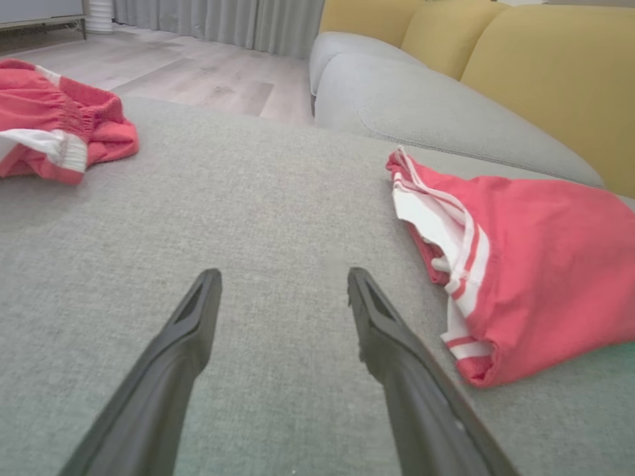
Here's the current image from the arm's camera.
Could you estimate how far pixel (x=134, y=77) is from the camera? Use cm.
=> Approximately 171 centimetres.
Kindly provide the distance between pixel (x=85, y=65) and pixel (x=32, y=162). Use cm.
=> Approximately 210 centimetres.
Can you tell if pixel (x=150, y=131) is more than 52 centimetres away from the camera?
=> No.
